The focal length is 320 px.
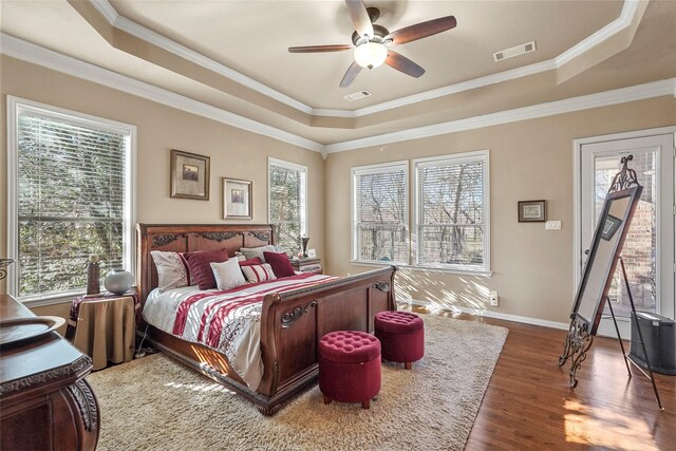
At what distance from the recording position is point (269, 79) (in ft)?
13.3

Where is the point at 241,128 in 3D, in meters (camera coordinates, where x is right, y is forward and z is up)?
(-1.46, 4.79, 1.46)

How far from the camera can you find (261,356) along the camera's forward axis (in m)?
2.28

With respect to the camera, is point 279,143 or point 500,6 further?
point 279,143

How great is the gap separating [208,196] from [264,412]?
2987 millimetres

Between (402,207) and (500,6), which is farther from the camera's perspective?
(402,207)

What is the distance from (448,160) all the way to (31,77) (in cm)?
500

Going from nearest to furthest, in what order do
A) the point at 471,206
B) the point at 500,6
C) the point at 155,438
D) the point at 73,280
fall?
the point at 155,438
the point at 500,6
the point at 73,280
the point at 471,206

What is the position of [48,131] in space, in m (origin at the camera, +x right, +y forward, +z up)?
(-2.76, 3.03, 0.90)

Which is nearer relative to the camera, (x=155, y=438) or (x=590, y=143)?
(x=155, y=438)

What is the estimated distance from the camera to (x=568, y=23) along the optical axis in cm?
288

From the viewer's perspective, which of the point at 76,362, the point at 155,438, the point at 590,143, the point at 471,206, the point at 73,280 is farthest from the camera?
the point at 471,206

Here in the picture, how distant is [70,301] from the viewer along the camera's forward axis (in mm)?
3148

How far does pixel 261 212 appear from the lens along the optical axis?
511cm

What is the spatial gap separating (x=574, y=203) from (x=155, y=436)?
489 cm

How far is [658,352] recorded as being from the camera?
2936mm

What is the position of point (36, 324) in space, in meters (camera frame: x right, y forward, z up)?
(-1.26, 1.33, -0.42)

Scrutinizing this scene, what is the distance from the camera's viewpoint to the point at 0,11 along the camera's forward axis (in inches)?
94.9

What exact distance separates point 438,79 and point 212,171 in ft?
10.6

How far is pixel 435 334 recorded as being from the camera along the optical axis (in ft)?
12.6

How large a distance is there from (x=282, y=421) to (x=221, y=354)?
75 centimetres

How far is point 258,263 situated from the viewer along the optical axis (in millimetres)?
4016

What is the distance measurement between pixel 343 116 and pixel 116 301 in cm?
394
